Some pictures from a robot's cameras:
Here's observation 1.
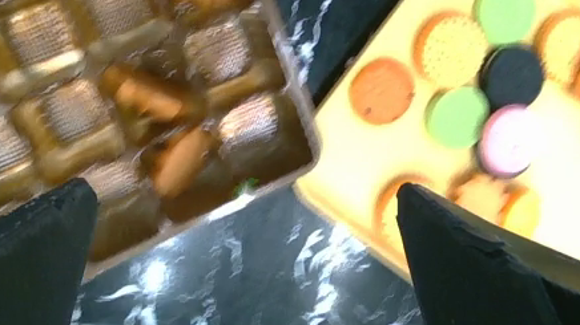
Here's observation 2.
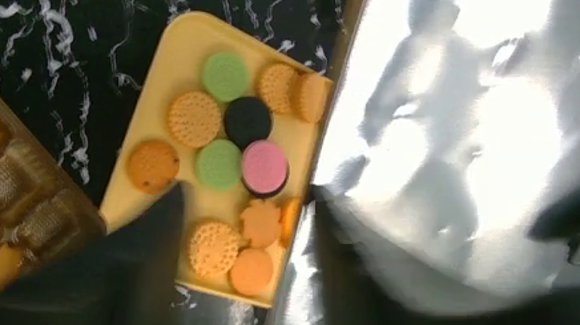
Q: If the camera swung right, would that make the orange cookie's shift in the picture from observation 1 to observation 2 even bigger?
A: yes
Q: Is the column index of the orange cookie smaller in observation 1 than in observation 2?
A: no
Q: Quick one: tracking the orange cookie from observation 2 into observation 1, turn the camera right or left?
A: right
